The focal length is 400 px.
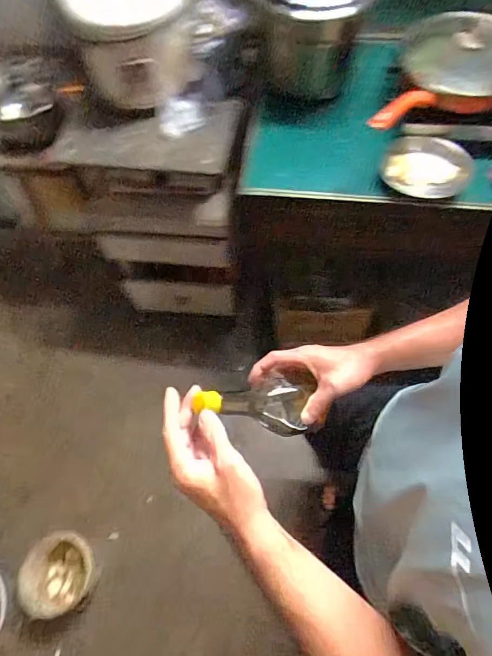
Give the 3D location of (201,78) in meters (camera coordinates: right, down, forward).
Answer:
(-0.118, -0.661, 1.069)

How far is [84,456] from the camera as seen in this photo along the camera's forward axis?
152.0 cm

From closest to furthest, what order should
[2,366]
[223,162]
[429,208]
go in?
1. [429,208]
2. [223,162]
3. [2,366]

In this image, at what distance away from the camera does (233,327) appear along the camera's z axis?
1.661 m

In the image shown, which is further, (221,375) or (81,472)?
(221,375)

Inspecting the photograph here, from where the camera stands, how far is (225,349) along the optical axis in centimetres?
171.9

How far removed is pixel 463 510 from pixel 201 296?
1362mm

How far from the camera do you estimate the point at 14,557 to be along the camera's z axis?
4.742 feet

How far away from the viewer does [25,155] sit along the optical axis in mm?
1279

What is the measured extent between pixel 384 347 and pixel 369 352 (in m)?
0.020

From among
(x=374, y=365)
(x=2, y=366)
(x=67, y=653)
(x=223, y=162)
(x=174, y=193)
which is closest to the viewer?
(x=374, y=365)

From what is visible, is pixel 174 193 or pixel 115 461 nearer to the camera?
pixel 174 193

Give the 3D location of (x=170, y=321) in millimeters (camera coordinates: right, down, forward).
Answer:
(-310, -26, 1664)

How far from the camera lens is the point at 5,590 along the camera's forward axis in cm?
131.8

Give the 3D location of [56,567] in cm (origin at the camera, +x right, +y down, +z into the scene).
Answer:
(-63.7, 80.4, 135.8)

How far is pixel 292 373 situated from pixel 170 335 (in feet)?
4.017

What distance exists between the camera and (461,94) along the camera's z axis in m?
0.894

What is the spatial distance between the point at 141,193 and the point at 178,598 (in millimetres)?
1389

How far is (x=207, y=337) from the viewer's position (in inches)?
66.74

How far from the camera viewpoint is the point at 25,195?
1.422 m

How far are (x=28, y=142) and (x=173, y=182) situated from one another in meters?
0.493

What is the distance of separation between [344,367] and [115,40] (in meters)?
0.944

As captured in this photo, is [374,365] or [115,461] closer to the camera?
[374,365]
